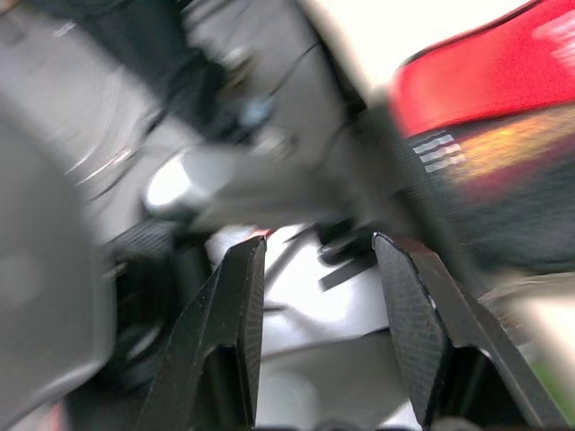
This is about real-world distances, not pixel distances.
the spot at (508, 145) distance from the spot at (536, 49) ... 4.2 cm
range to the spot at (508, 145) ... 14.9 cm
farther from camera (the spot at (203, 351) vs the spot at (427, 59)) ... The spot at (427, 59)
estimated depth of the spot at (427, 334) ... 6.9 cm
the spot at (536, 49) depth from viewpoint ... 14.9 cm
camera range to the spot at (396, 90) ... 17.7 cm
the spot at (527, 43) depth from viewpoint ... 15.1 cm
